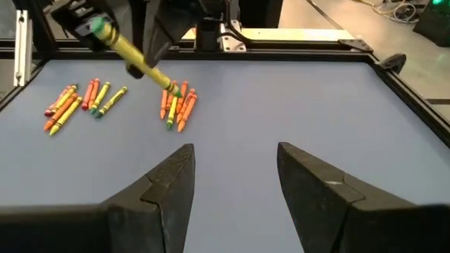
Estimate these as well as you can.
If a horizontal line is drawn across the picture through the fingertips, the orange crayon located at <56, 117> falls above it.
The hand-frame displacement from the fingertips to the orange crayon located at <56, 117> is 26.3 centimetres to the left, 8.6 centimetres down and 27.0 centimetres forward.
